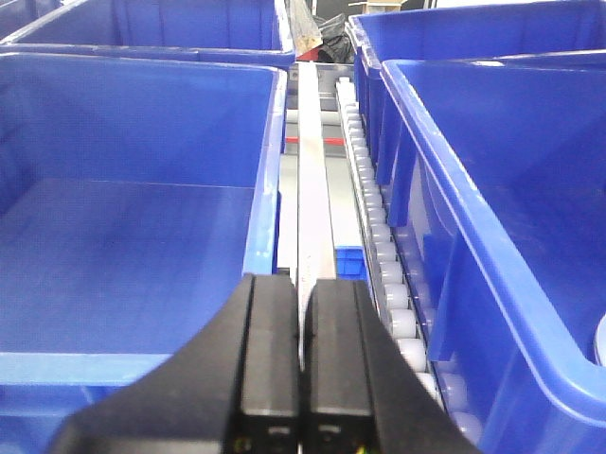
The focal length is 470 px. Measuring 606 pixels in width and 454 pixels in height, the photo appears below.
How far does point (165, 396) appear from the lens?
0.227 feet

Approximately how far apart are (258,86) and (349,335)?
0.456 m

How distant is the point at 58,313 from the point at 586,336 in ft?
1.534

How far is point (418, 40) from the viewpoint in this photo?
2.672 ft

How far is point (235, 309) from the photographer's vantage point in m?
0.100

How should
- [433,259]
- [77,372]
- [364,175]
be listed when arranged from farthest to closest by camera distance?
[364,175], [433,259], [77,372]

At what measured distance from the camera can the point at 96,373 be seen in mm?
173

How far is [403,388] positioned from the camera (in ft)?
0.261

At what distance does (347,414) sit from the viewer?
0.075m

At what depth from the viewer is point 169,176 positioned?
1.905 ft

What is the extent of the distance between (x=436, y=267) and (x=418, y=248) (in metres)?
0.064

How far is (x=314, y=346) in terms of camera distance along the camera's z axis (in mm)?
90

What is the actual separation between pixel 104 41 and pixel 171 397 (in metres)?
0.952

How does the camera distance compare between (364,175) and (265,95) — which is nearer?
(265,95)

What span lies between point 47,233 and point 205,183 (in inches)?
7.21

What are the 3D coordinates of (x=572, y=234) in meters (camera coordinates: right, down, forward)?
(0.322, 0.033, 0.543)

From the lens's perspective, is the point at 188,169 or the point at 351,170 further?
the point at 351,170

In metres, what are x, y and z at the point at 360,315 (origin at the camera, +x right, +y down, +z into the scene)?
(0.015, 0.024, 0.102)

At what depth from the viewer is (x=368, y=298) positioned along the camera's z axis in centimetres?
10.8

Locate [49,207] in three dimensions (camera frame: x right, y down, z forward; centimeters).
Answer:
(-27.8, 0.2, 53.9)

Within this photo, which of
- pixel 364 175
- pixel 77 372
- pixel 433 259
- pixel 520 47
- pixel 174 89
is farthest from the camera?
pixel 520 47

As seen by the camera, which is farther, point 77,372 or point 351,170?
point 351,170

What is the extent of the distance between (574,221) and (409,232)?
0.224m
